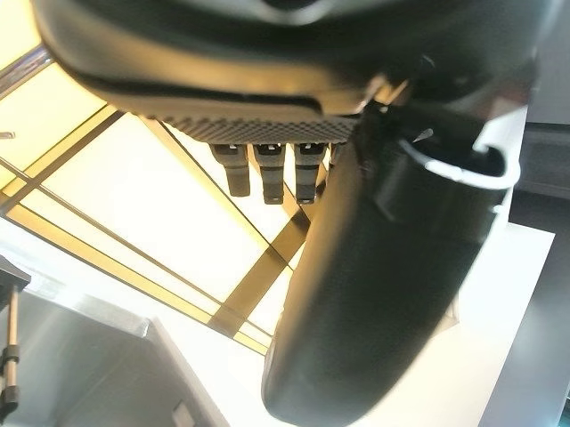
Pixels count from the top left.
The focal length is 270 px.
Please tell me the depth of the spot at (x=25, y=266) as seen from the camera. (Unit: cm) 36.3cm.
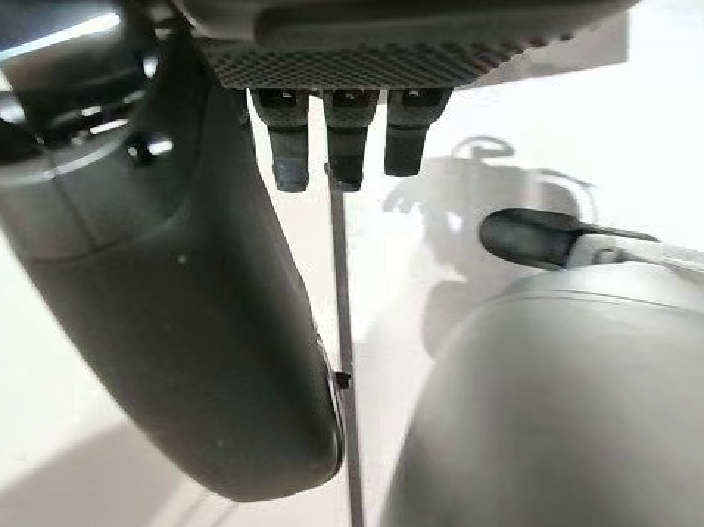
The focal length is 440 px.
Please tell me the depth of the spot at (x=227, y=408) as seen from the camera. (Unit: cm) 6.9cm.
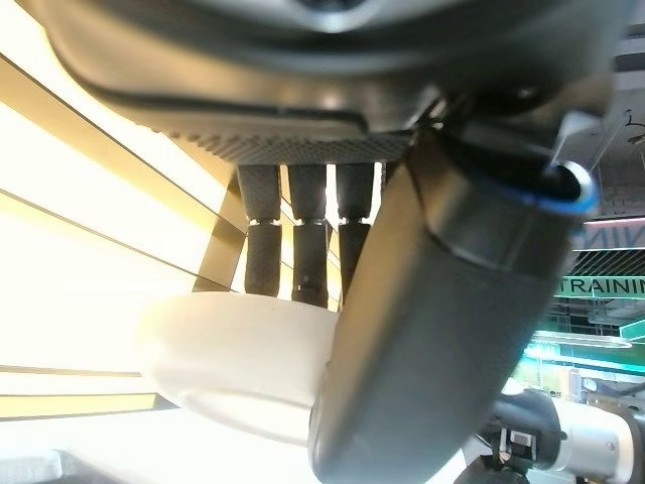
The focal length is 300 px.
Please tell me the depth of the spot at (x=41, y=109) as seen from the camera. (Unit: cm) 41.5cm.
